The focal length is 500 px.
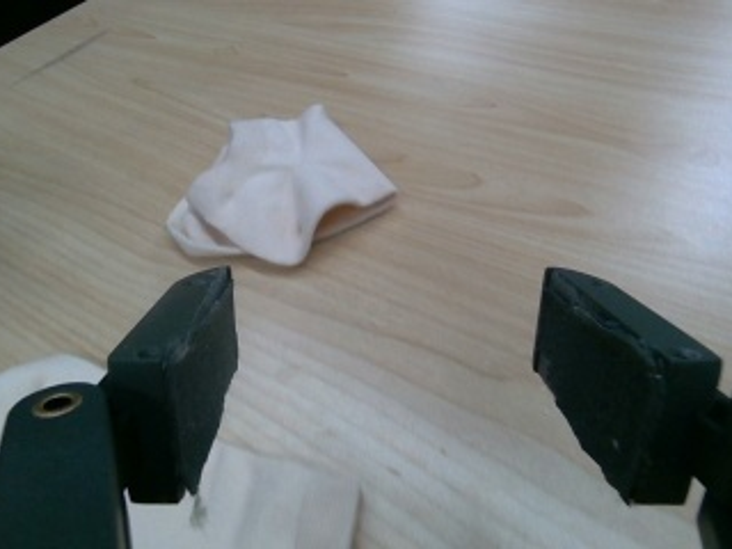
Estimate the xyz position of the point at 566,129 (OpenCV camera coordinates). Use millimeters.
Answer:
(104, -76, 263)

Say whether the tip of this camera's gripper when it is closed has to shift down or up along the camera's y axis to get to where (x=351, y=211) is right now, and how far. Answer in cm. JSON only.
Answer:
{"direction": "up", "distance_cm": 3.5}

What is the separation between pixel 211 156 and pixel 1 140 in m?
0.153

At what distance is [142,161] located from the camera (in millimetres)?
279

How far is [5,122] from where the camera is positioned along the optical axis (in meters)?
0.322

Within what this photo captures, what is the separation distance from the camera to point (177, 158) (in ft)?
0.913

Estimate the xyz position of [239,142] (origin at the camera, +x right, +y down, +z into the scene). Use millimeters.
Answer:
(-62, -64, 238)

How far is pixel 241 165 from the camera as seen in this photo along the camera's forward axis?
230 mm

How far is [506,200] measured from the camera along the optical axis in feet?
0.767

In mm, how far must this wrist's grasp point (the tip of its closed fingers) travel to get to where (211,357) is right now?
43

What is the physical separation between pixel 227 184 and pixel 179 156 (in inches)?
2.95

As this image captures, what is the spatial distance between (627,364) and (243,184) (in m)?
0.186

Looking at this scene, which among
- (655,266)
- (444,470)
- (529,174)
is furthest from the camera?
(529,174)

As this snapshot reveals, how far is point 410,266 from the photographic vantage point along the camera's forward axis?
214mm

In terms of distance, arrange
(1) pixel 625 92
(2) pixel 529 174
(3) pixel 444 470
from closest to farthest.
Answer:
1. (3) pixel 444 470
2. (2) pixel 529 174
3. (1) pixel 625 92

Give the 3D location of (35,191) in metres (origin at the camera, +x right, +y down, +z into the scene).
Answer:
(-0.186, -0.047, 0.271)

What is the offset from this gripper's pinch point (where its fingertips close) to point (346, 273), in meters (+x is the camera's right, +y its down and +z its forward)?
(-0.013, -0.007, 0.102)

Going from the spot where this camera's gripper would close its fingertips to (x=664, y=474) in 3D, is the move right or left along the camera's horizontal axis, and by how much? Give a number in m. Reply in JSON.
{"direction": "right", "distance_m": 0.038}

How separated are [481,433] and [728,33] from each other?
0.993 feet

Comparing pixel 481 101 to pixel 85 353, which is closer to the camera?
pixel 85 353

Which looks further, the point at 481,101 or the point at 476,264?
the point at 481,101

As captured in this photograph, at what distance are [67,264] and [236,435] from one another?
0.131 metres

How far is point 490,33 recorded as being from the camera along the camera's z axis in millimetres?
335

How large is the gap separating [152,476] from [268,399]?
112mm

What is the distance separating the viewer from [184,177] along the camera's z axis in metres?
0.267

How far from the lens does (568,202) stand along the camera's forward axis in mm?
229

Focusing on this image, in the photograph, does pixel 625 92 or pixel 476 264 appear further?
pixel 625 92
